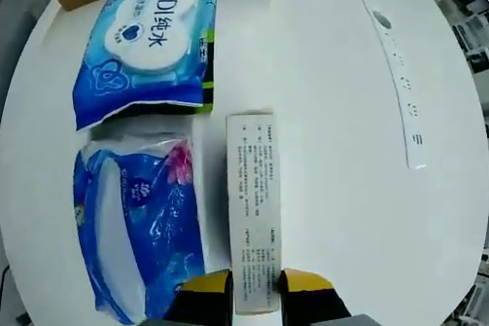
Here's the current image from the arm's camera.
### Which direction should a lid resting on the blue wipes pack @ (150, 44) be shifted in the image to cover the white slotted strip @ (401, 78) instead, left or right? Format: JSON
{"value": "right"}

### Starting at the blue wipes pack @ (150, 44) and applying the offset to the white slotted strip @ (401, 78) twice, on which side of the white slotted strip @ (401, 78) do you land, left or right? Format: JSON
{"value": "right"}

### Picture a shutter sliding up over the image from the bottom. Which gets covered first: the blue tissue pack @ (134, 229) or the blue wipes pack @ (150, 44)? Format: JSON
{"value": "the blue tissue pack"}

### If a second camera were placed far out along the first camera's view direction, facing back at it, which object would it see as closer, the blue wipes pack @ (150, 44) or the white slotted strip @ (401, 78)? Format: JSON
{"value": "the white slotted strip"}

